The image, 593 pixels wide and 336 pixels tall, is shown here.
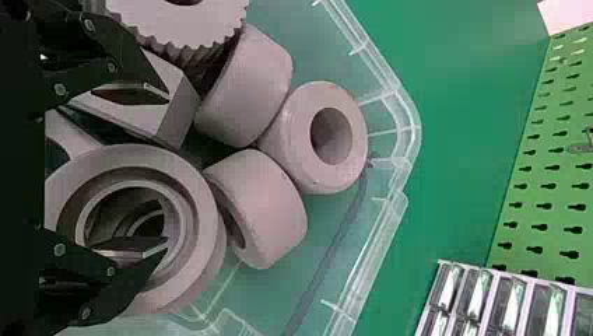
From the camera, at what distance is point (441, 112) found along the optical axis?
54.8 cm

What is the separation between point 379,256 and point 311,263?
0.193 feet

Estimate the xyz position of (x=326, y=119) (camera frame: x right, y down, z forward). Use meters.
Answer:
(0.027, -0.047, 0.280)

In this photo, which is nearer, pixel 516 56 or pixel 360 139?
pixel 360 139

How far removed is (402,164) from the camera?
0.861 ft

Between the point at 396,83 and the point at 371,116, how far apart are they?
0.041 metres

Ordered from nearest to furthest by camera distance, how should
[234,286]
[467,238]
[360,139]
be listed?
[360,139]
[234,286]
[467,238]

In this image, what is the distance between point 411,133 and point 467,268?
0.320 meters

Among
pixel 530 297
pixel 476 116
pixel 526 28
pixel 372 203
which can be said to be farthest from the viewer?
pixel 526 28

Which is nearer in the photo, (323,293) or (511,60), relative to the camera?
(323,293)

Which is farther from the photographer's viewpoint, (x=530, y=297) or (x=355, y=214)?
(x=530, y=297)

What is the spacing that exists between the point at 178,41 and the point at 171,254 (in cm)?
13.3

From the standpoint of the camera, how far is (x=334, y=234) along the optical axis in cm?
26.4

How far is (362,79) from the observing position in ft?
0.859

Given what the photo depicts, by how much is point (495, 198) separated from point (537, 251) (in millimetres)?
125

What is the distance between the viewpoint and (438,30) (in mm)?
559

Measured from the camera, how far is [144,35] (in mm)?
179

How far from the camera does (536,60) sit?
2.666 feet

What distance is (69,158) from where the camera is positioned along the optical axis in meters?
0.207

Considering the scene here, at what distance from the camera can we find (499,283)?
428 millimetres

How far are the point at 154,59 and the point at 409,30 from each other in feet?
1.497

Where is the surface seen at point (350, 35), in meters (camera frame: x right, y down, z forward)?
(0.041, -0.106, 0.237)

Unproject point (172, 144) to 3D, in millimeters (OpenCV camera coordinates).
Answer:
(-92, -19, 222)
